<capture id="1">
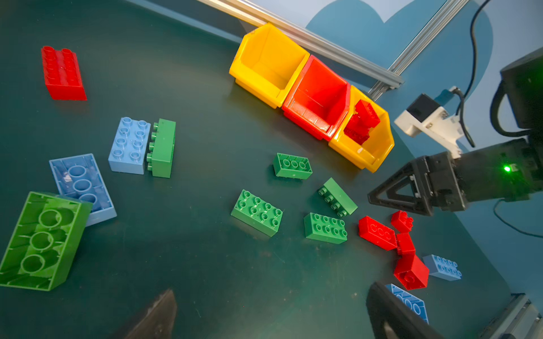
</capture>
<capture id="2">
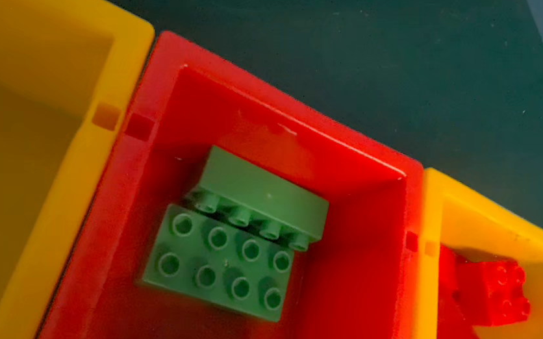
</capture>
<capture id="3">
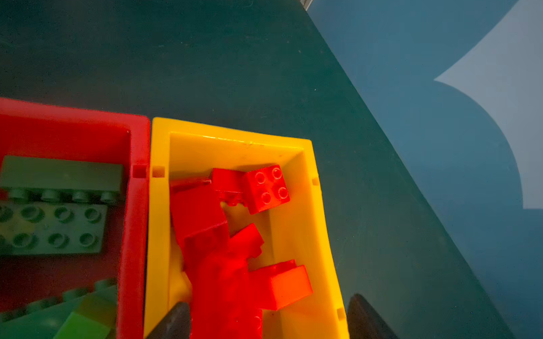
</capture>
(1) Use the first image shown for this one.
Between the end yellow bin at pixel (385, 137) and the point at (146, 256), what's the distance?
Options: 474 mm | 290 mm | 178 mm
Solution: 474 mm
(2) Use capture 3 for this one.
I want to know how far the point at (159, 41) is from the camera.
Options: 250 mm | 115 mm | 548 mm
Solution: 250 mm
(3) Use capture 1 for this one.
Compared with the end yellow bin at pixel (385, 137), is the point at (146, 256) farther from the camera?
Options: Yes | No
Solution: No
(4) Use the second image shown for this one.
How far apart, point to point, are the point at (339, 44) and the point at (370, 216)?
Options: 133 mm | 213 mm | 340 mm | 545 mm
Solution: 133 mm
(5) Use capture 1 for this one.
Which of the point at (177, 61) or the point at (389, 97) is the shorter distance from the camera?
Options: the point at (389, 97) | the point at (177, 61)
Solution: the point at (177, 61)
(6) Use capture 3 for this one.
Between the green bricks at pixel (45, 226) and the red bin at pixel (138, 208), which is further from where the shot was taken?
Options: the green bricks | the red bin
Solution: the green bricks
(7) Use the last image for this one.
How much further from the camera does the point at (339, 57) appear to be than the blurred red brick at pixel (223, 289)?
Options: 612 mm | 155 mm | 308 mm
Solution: 308 mm
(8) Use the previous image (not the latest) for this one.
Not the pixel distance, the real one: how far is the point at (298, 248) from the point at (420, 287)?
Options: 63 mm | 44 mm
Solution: 63 mm
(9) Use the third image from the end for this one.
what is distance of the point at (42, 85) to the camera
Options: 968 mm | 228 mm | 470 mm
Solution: 228 mm
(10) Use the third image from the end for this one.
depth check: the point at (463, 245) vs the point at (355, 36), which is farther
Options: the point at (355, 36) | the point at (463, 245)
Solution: the point at (355, 36)
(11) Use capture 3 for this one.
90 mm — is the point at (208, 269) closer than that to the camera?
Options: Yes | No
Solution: No
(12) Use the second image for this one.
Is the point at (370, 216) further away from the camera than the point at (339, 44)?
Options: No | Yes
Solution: No
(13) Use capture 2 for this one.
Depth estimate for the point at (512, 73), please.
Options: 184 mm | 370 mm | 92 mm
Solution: 370 mm
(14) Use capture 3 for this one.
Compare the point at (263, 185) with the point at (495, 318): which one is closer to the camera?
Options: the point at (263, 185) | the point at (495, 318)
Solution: the point at (263, 185)
